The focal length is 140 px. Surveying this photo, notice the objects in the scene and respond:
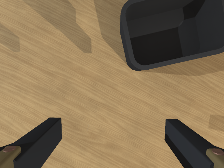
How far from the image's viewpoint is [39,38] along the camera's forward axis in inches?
9.30

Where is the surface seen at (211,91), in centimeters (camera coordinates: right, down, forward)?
(16.0, 1.2, 23.2)

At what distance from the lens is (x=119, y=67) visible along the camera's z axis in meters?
0.235

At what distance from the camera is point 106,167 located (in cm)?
24.8

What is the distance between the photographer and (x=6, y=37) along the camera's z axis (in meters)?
0.238

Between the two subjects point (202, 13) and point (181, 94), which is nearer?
point (202, 13)

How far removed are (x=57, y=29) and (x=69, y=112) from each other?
138 millimetres

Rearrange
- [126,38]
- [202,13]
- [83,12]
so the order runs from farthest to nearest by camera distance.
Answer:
[83,12] → [202,13] → [126,38]

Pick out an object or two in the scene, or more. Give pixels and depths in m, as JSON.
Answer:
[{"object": "bin", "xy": [170, 31], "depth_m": 0.225}]

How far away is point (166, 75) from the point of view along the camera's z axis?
0.764ft

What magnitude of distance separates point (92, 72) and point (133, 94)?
7.7 cm

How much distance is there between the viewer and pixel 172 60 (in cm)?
17.3

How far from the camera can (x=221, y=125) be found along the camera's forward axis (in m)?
0.235

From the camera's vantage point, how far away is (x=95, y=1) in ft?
0.750

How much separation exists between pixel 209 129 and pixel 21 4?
1.203 ft

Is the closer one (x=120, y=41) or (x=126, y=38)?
(x=126, y=38)

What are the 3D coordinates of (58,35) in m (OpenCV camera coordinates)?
(-0.087, -0.078, 0.235)

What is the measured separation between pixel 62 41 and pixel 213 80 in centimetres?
25.0
